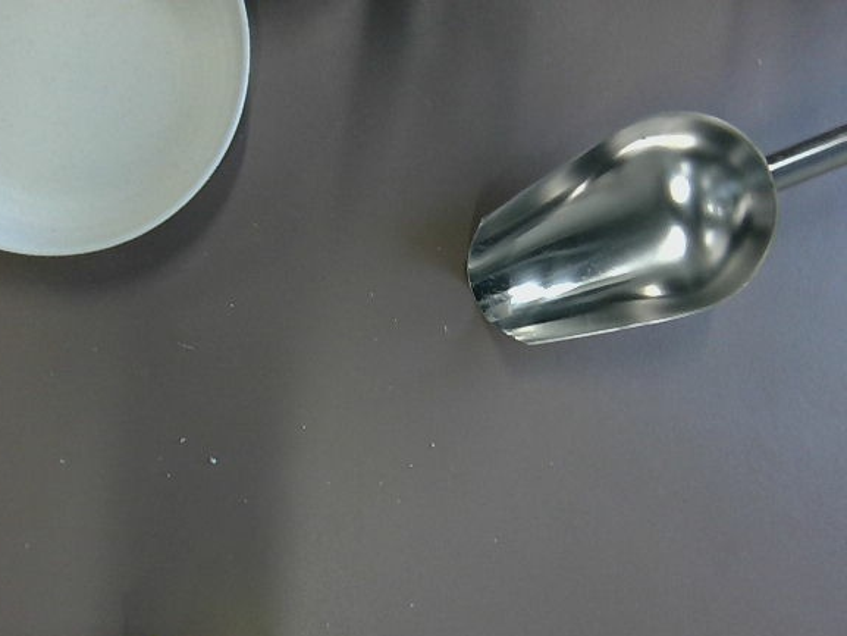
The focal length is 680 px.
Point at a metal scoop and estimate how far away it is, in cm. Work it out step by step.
Pixel: (652, 226)
Endpoints: (617, 134), (712, 305)
Span in the image = √((712 − 617)² + (305 − 134)²) = 196 px
Real span ≈ 9.7 cm
Depth = focal length × real span / span in the image = 680 × 9.7 / 196 = 33.7 cm
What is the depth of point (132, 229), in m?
0.343
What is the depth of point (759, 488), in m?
0.373
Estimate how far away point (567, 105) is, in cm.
36.9
